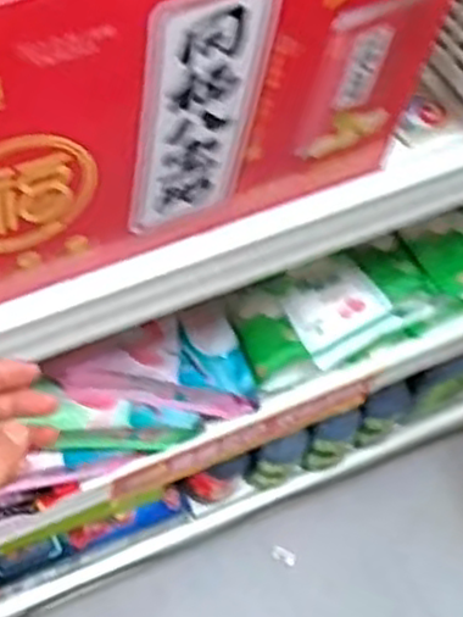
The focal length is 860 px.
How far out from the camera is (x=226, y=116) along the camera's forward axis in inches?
21.40

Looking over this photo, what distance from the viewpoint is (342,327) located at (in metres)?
0.96

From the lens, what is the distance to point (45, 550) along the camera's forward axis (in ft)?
3.72

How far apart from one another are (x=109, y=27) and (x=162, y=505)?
87.4 centimetres

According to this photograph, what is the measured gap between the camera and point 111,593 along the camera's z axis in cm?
129.7

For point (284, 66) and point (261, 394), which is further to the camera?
point (261, 394)

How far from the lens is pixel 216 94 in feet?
1.71

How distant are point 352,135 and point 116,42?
8.90 inches

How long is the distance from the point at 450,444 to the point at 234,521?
0.42 metres

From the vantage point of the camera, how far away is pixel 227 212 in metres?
0.64

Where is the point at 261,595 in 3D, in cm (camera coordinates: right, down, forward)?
(4.8, 45.8, 135.0)

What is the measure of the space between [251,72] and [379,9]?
3.37 inches

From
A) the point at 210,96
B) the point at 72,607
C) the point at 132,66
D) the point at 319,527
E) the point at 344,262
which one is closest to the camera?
the point at 132,66

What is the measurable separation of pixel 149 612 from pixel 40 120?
1.01 metres

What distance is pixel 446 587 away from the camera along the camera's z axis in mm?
1433

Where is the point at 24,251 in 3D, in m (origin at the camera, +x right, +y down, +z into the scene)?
(-0.134, -0.037, 0.550)

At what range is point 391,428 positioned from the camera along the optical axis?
133.5 centimetres

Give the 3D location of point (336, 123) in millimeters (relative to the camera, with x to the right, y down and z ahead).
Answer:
(69, -123, 609)

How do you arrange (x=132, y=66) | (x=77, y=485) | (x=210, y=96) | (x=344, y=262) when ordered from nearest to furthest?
(x=132, y=66) → (x=210, y=96) → (x=77, y=485) → (x=344, y=262)

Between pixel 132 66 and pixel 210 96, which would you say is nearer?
pixel 132 66

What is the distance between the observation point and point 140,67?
473mm

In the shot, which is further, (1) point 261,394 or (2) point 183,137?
(1) point 261,394
